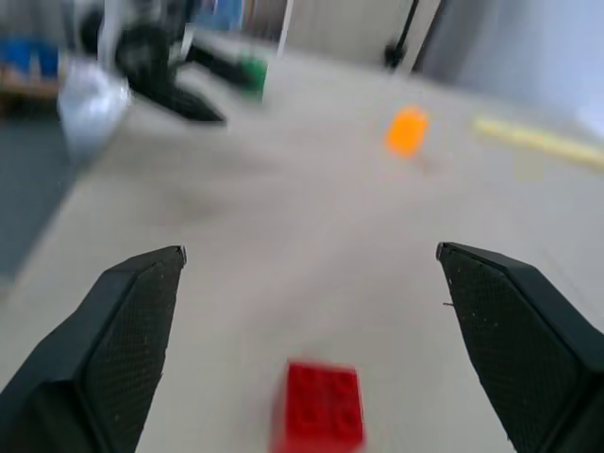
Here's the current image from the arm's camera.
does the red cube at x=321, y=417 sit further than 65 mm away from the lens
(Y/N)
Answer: Y
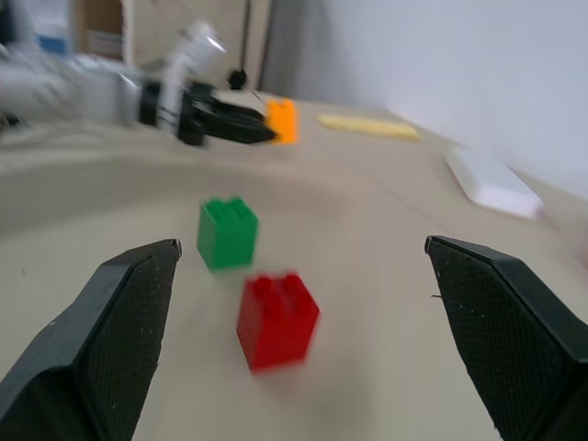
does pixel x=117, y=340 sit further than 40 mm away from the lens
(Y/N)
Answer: Y
